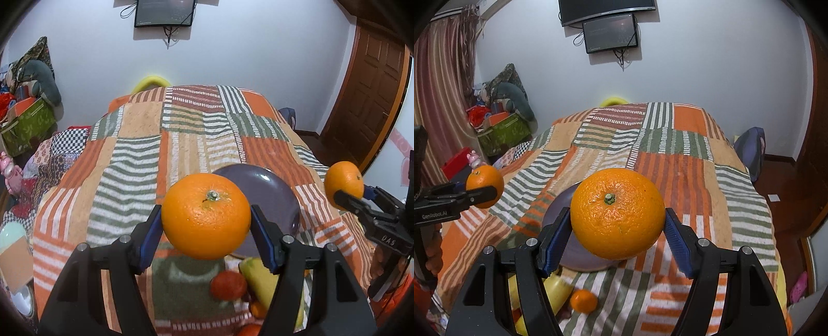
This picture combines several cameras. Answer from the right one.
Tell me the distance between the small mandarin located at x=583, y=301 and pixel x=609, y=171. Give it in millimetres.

Around 160 millimetres.

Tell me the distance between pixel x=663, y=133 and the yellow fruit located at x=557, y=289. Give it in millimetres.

Around 446 millimetres.

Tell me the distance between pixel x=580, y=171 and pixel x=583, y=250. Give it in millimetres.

Around 222 millimetres.

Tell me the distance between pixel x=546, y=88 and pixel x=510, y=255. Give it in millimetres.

Around 1555 millimetres.

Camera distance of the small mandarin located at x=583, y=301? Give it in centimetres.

That's 14.0 centimetres.

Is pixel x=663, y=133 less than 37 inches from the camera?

yes

